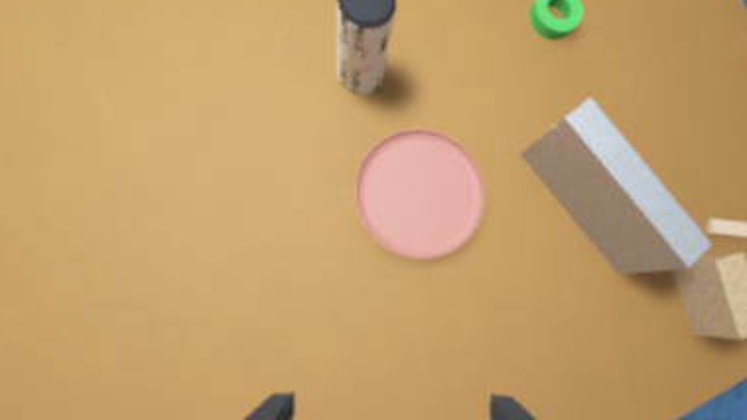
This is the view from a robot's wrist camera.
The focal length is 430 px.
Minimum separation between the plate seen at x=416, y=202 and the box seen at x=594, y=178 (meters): 0.061 metres
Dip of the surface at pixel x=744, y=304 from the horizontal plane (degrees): 0°
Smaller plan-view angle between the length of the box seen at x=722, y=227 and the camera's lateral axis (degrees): 5°
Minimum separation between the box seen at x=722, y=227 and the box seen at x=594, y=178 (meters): 0.103 metres
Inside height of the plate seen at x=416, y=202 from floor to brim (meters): 0.008 metres
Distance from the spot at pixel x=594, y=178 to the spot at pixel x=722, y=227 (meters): 0.233 metres
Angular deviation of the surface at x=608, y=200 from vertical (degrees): 0°
